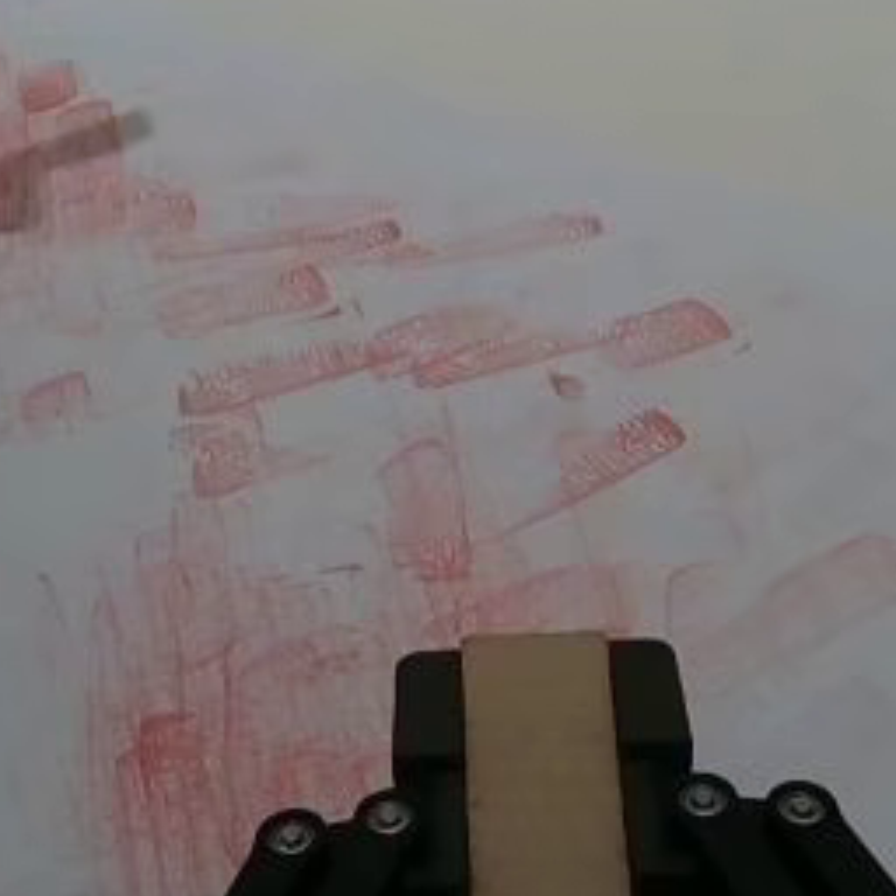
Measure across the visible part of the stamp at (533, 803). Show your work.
Real size ≈ 1.6 cm
Endpoints: (467, 806), (621, 800)
Size in the image = √((621 - 467)² + (806 - 800)²) = 154 px
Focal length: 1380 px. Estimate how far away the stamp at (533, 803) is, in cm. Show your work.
Depth = focal length · real size / size in the image = 1380 · 1.6 / 154 = 14.3 cm
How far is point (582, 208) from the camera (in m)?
0.26
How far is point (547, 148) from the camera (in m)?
0.28
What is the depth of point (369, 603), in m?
0.21
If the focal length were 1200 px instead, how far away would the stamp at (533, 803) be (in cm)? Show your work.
Depth = focal length · real size / size in the image = 1200 · 1.6 / 154 = 12.5 cm
